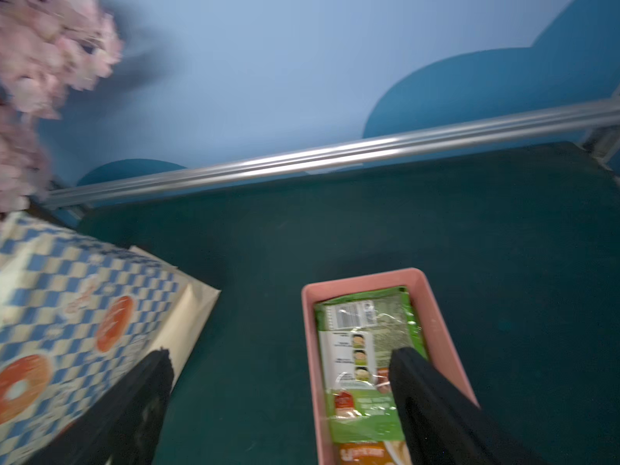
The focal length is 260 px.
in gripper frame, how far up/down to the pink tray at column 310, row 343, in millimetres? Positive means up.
-176

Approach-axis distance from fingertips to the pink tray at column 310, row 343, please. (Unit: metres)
0.166

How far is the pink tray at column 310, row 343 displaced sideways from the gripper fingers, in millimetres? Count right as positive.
38

